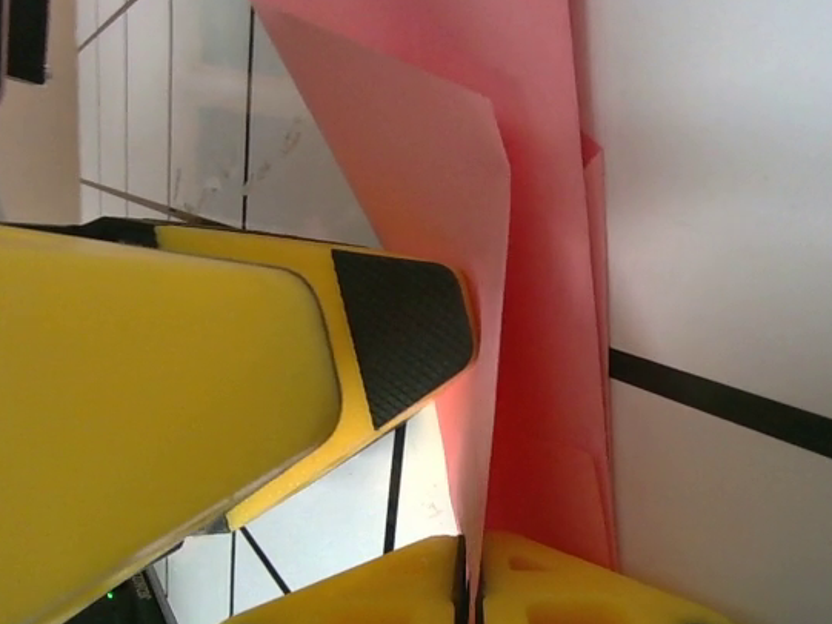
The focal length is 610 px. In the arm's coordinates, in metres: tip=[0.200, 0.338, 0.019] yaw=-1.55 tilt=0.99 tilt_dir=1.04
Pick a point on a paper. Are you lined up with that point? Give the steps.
Paper: pixel (392, 49)
Spot straight below the gripper: (519, 549)
Gap right in the image ≈ -0.022 m
Gap up in the image ≈ 0.088 m
Image right, in the arm's axes = (cos(yaw), sin(yaw)) = (cos(-1.55), sin(-1.55)) = (0.021, -1.000)
Image up, in the arm's axes = (-sin(yaw), cos(yaw)) = (1.000, 0.021)
Move = gap right · image right + gap up · image up = -0.022 · (0.021, -1.000) + 0.088 · (1.000, 0.021) = (0.088, 0.024) m
New position = tip + move = (0.200, 0.338) + (0.088, 0.024) = (0.288, 0.362) m
Distance to move = √(0.088² + 0.024²) = 0.091 m
Lined up (within 0.02 m)? 0.091 ≥ 0.02, so no
